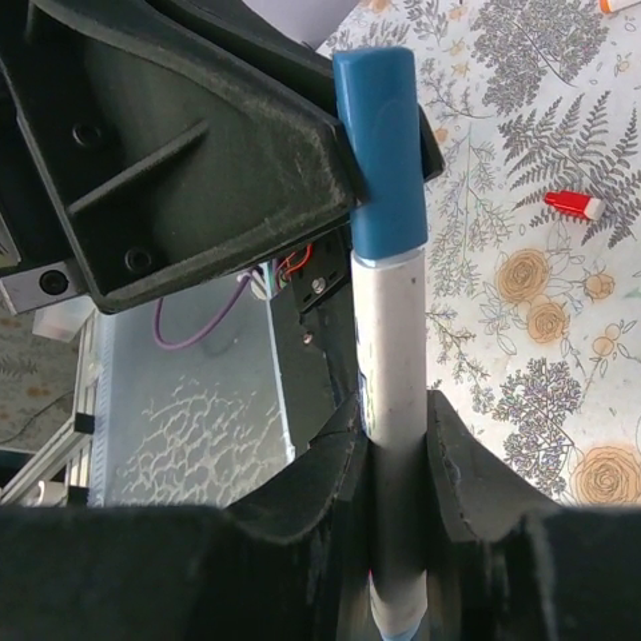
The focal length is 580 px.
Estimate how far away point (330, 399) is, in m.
0.47
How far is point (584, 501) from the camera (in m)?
0.32
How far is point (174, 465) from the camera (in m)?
0.61
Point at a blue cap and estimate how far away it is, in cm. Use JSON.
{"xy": [375, 79], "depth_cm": 8.1}
